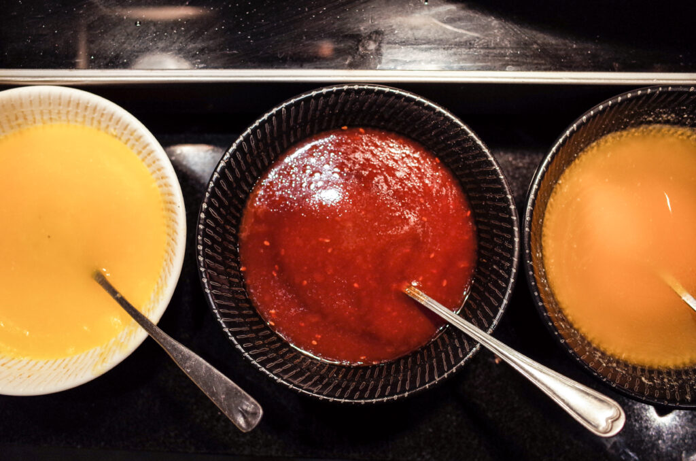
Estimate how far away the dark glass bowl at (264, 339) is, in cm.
32.8
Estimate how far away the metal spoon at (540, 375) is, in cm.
28.0
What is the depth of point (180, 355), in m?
0.311
